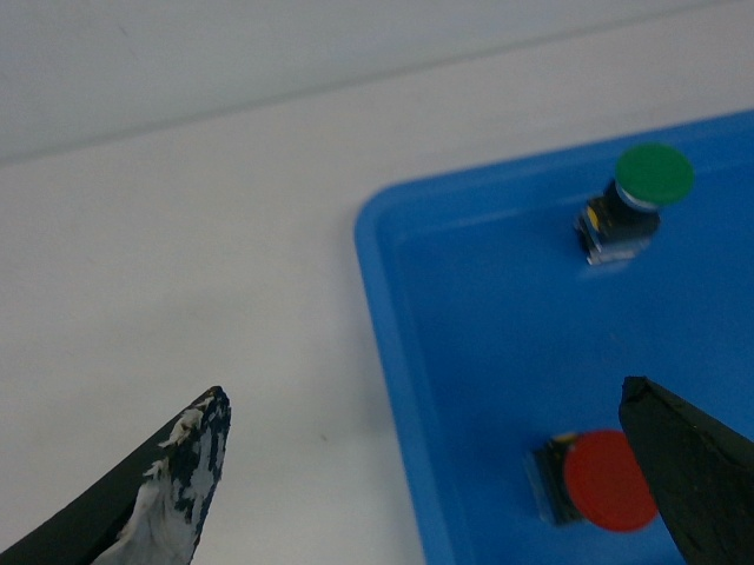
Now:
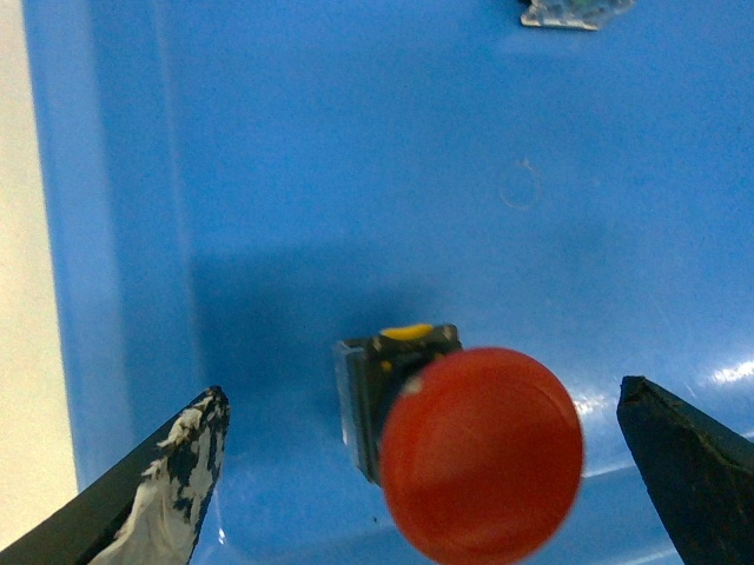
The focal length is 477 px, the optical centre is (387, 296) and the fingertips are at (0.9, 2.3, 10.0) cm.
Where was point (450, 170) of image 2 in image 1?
[567, 347]
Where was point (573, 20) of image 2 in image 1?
[619, 255]
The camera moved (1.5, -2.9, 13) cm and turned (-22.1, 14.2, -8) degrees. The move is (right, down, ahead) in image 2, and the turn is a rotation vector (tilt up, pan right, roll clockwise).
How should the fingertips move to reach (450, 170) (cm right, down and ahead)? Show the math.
Match in image 1: (567, 347)
Lens distortion: small
With the camera's turn undone = (567, 347) rotated by (22.1, -14.2, 8) degrees = (447, 178)
Shift in y = 178 − 170 = 8 px, too small to triangulate
Estimated depth ≈ 16.0 cm
Right of the camera = (x − centre x) × depth ÷ focal length = (450 − 387) × 16.0 ÷ 477 = 2.1 cm
Down from the camera = (y − centre y) × depth ÷ focal length = (170 − 296) × 16.0 ÷ 477 = -4.2 cm
From the fingertips = (right, down, depth) − fingertips = (2.1, -4.2, 16.0) − (0.9, 2.3, 10.0) = (1.2, -6.5, 6.0) cm
Between the fingers? no
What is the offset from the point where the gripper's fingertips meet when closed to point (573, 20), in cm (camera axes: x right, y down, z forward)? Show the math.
Match in image 1: (619, 255)
Lens distortion: small
With the camera's turn undone = (619, 255) rotated by (22.1, -14.2, 8) degrees = (517, 93)
Shift in y = 93 − 20 = 73 px
Pixels from centre = 93 − 296 = -203 px
Depth = (focal length × move down − pixels from centre × move ahead) ÷ shift = (477 × (-2.9) − (-203) × 13) ÷ 73 = (-1383.3 − (-2639)) ÷ 73 = 1255.7 ÷ 73 = 17.2 cm
Right of the camera ≈ 6.8 cm
Down from the camera ≈ -10.1 cm
From the fingertips = (right, down, depth) − fingertips = (6.8, -10.1, 17.2) − (0.9, 2.3, 10.0) = (5.9, -12.4, 7.2) cm
Between the fingers? no
